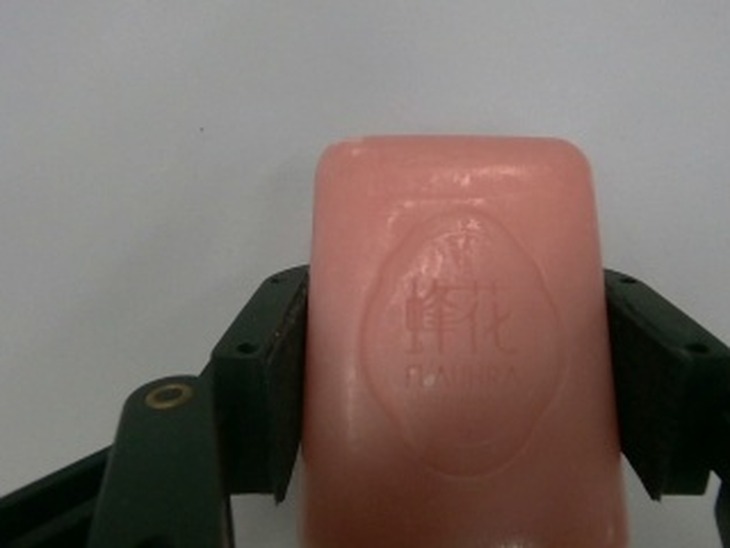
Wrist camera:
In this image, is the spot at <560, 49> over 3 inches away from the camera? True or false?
true

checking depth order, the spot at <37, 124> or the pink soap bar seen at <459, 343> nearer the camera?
the pink soap bar seen at <459, 343>

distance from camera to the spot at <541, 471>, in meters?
0.073 meters

